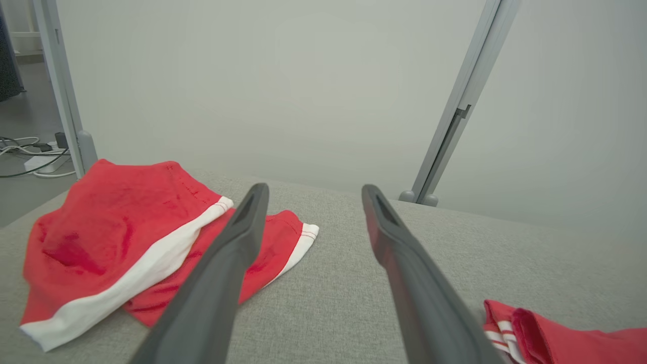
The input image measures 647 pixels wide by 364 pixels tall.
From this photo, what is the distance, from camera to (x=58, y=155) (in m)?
1.006

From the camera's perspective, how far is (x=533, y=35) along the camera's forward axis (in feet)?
1.702

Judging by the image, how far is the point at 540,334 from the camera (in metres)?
0.185

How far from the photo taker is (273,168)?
716 mm

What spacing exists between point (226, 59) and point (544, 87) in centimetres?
75.4

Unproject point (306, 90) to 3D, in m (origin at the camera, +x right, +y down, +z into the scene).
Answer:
(-0.038, -0.209, 0.609)

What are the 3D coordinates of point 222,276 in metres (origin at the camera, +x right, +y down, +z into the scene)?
(-0.026, 0.027, 0.066)

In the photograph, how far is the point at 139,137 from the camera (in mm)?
704

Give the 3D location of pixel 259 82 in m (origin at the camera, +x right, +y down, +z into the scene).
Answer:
(-0.153, -0.229, 0.608)

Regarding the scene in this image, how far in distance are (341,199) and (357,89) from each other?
1.072 ft

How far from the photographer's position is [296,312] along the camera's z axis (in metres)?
0.208

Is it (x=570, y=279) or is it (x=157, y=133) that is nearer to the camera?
(x=570, y=279)

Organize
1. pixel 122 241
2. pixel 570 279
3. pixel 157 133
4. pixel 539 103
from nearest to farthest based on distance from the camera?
pixel 122 241 < pixel 570 279 < pixel 539 103 < pixel 157 133

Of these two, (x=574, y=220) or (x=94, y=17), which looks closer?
(x=94, y=17)

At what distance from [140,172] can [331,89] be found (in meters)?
0.468

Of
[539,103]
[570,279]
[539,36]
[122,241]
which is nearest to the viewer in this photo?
[122,241]

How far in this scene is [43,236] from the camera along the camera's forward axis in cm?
18.9

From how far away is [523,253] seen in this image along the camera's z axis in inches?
13.24

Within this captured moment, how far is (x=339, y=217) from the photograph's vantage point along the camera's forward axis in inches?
13.48

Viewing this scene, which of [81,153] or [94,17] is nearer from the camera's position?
[94,17]

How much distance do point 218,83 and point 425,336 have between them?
0.681 meters

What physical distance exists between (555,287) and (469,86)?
18.16 inches

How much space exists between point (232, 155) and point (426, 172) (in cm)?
54.9
